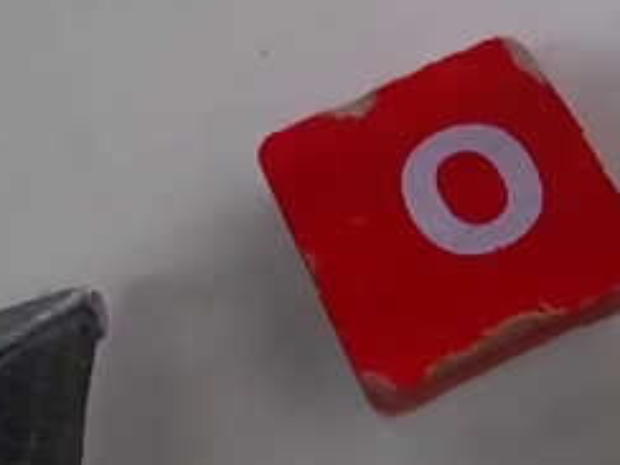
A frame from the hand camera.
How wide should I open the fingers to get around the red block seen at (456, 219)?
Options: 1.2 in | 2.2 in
1.2 in
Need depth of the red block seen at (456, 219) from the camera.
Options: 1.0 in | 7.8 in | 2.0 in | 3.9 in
3.9 in
